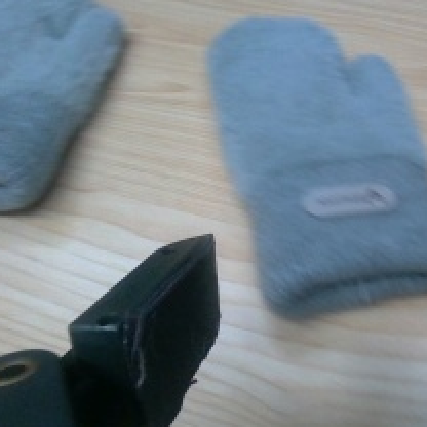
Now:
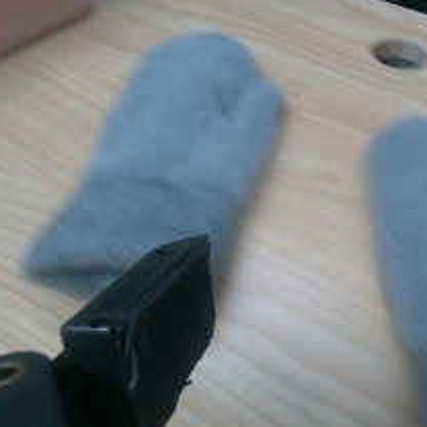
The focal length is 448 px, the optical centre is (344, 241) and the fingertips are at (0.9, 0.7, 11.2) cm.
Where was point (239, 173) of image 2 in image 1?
[69, 83]
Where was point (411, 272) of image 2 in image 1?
[243, 137]
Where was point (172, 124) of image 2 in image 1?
out of view
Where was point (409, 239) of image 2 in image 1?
[240, 110]
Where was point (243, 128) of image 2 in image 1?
[73, 45]
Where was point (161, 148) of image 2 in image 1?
out of view
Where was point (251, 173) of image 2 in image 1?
[86, 85]
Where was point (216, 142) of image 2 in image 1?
[43, 60]
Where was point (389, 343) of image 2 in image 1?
[233, 209]
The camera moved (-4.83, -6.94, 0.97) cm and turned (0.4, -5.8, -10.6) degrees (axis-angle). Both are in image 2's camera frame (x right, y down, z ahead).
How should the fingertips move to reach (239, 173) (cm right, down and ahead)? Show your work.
Match in image 1: (69, 83)
Lens distortion: small
Without the rotation = (69, 83) rotated by (-0.4, 5.8, 10.6) degrees = (159, 53)
Shift in y = 53 - 173 = -120 px
Pixels from centre = 53 - 241 = -188 px
Depth = (focal length × move down - pixels from centre × move ahead) / shift = (448 × (-6.94) - (-188) × 0.97) / (-120) = (-3109.12 - (-182.36)) / (-120) = -2926.76 / (-120) = 24.4 cm
Right of the camera = (x - centre x) × depth / focal length = (239 - 344) × 24.4 / 448 = -5.7 cm
Down from the camera = (y - centre y) × depth / focal length = (173 - 241) × 24.4 / 448 = -3.7 cm
Offset = (right, down, depth) - fingertips = (-5.7, -3.7, 24.4) - (0.9, 0.7, 11.2) = (-6.6, -4.4, 13.2) cm
If I closed now, would that point be between the fingertips? no
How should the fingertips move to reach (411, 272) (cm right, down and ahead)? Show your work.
Match in image 1: (243, 137)
Lens distortion: small
Without the rotation = (243, 137) rotated by (-0.4, 5.8, 10.6) degrees = (310, 129)
Shift in y = 129 - 272 = -143 px
Pixels from centre = 129 - 241 = -112 px
Depth = (focal length × move down - pixels from centre × move ahead) / shift = (448 × (-6.94) - (-112) × 0.97) / (-143) = (-3109.12 - (-108.64)) / (-143) = -3000.48 / (-143) = 21.0 cm
Right of the camera = (x - centre x) × depth / focal length = (411 - 344) × 21.0 / 448 = 3.1 cm
Down from the camera = (y - centre y) × depth / focal length = (272 - 241) × 21.0 / 448 = 1.5 cm
Offset = (right, down, depth) - fingertips = (3.1, 1.5, 21.0) - (0.9, 0.7, 11.2) = (2.2, 0.8, 9.8) cm
If I closed now, would that point be between the fingertips? no
